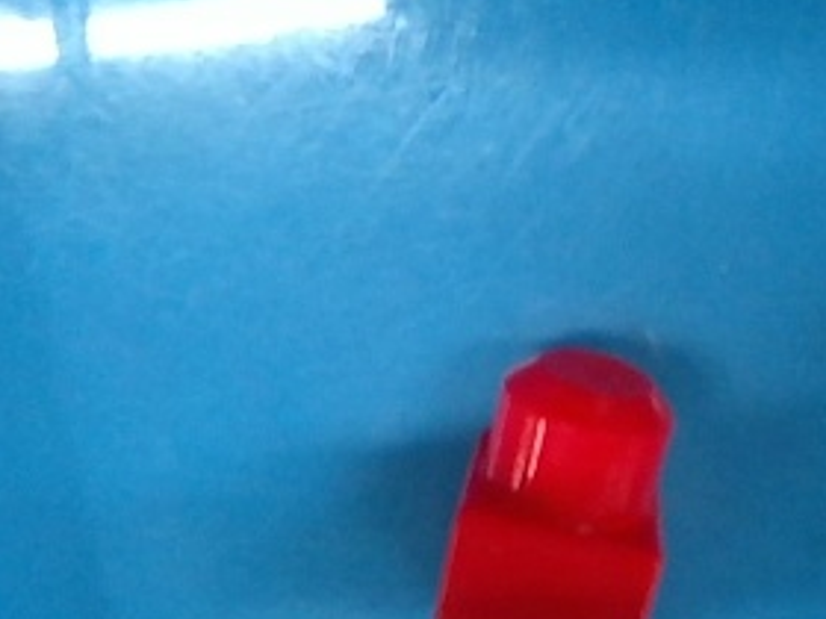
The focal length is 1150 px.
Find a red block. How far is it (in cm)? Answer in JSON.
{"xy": [550, 579], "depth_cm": 16.5}
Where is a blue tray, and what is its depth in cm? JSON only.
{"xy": [190, 39], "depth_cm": 17.2}
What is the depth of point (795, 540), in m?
0.196
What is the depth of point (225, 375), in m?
0.189
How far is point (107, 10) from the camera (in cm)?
17.1
